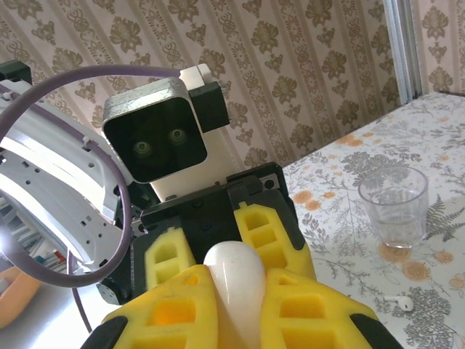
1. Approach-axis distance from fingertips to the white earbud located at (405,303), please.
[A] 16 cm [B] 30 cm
[A] 16 cm
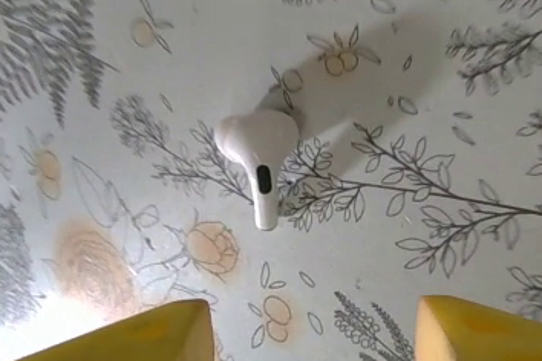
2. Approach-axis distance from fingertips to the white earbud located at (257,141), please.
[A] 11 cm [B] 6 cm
[B] 6 cm
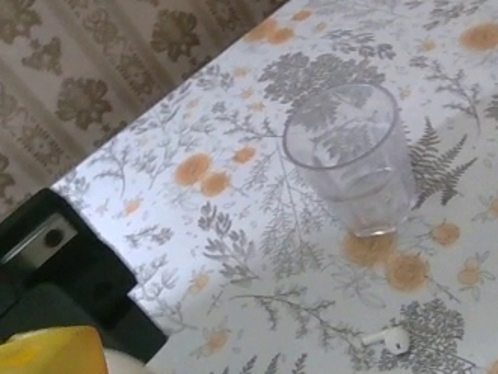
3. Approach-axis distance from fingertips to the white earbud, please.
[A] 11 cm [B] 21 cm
[B] 21 cm
